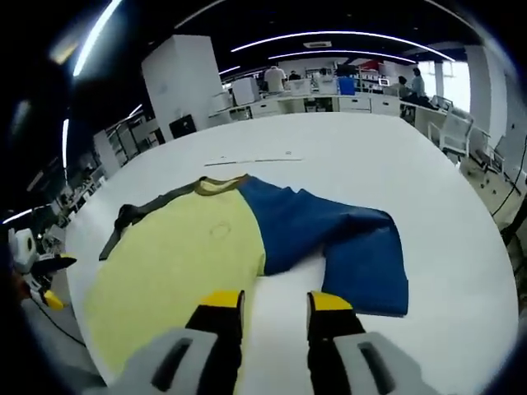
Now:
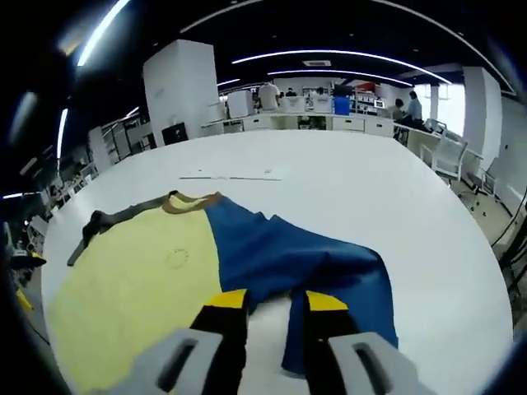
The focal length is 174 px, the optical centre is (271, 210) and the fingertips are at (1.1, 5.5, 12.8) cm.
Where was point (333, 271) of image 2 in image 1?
[354, 230]
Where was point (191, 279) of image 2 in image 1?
[236, 246]
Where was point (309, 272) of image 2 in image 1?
[335, 231]
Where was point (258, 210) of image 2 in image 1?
[286, 185]
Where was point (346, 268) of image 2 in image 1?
[364, 227]
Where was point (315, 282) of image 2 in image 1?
[341, 238]
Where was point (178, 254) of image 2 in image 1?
[219, 229]
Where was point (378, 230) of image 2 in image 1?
[389, 198]
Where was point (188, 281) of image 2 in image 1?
[233, 248]
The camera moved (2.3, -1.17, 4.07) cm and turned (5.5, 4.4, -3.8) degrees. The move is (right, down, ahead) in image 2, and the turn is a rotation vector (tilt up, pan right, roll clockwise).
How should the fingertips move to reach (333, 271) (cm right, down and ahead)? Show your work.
Match in image 1: (354, 230)
Lens distortion: too large to triangulate
Depth by eye ~ 14.8 cm
Right of the camera ~ 5.8 cm
Down from the camera ~ 5.8 cm
From the fingertips = (right, down, depth) - fingertips = (5.8, 5.8, 14.8) - (1.1, 5.5, 12.8) = (4.7, 0.3, 2.0) cm
Would the fingertips close on that exact spot? no
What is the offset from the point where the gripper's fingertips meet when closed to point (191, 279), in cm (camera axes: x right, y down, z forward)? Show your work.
Match in image 1: (236, 246)
Lens distortion: too large to triangulate
Depth by eye ~ 15.2 cm
Right of the camera ~ -8.1 cm
Down from the camera ~ 7.0 cm
From the fingertips = (right, down, depth) - fingertips = (-8.1, 7.0, 15.2) - (1.1, 5.5, 12.8) = (-9.2, 1.5, 2.4) cm
Would the fingertips close on that exact spot? no
